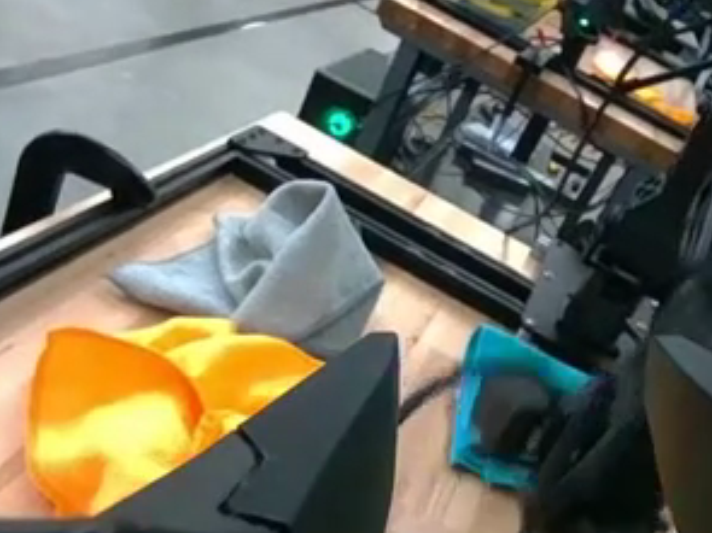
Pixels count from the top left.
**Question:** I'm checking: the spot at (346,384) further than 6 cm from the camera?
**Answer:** yes

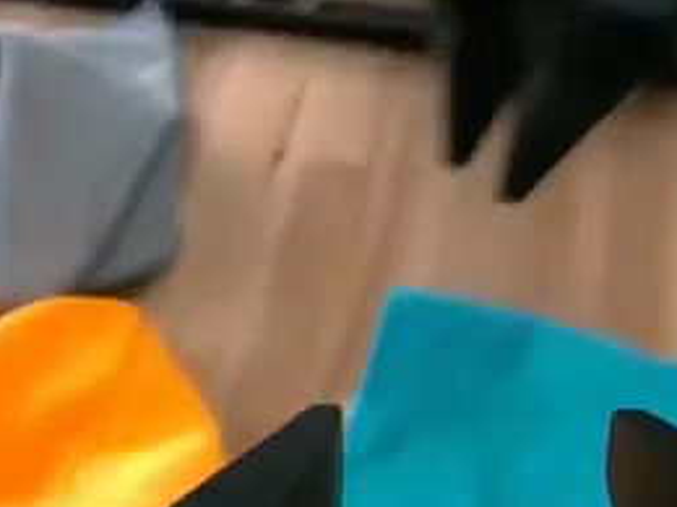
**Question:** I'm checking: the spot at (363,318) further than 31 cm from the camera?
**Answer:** yes

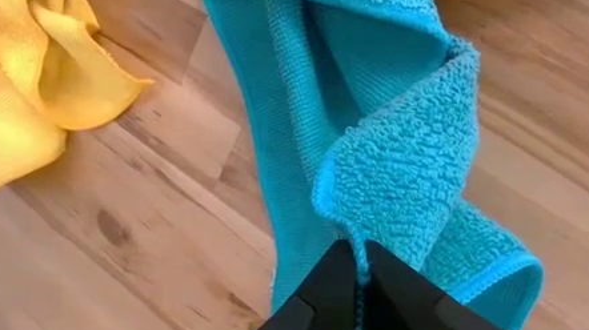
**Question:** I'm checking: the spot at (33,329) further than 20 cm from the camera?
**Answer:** yes

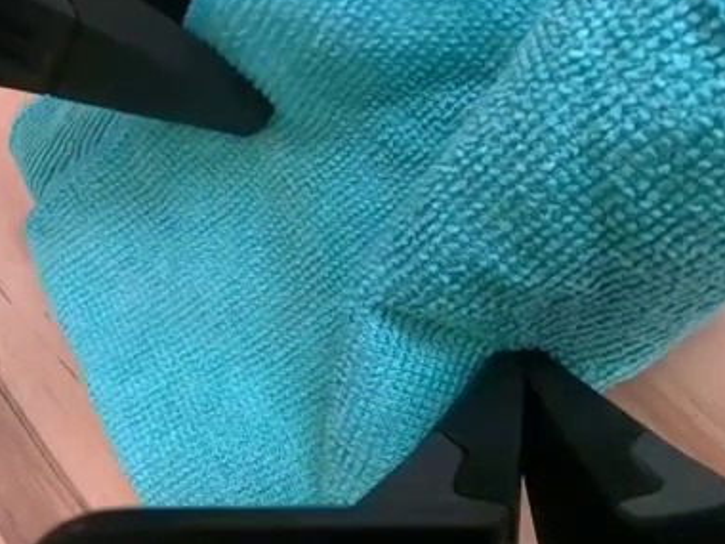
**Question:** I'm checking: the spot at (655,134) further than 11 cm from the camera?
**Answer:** no

